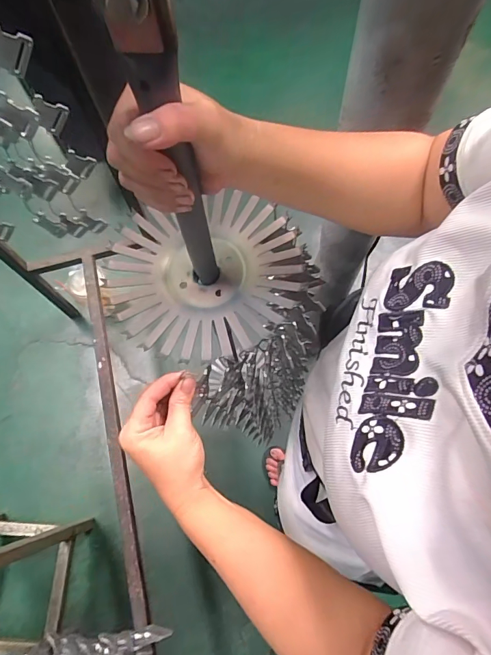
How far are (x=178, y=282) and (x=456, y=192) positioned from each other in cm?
27.1

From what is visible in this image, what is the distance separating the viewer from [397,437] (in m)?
0.255

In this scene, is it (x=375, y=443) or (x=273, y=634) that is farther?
(x=273, y=634)

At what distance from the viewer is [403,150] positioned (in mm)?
347

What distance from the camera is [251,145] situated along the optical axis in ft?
0.943

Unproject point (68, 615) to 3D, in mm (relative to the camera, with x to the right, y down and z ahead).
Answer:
(-519, 846, 1190)

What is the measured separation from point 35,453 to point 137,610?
66.5 centimetres

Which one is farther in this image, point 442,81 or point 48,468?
point 48,468

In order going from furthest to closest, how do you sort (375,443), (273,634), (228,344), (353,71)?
(353,71) → (228,344) → (273,634) → (375,443)

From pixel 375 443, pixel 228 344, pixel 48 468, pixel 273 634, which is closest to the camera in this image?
pixel 375 443

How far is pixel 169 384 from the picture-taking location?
1.252 feet

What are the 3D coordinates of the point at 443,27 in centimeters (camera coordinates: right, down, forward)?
(17.9, -27.1, 36.6)

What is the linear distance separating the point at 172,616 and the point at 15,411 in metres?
0.810

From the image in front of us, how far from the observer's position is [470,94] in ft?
1.496

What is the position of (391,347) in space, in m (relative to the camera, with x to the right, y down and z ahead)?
(0.106, 0.015, 0.294)

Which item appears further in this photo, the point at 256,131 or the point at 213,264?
the point at 213,264

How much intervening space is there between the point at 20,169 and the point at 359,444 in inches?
25.13

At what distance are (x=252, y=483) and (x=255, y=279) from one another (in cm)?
95.8

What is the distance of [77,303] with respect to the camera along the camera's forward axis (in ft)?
4.754

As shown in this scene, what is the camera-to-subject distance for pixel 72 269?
1.257 metres

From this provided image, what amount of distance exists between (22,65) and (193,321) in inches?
15.44

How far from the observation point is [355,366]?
31.4cm

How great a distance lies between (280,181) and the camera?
0.327 metres
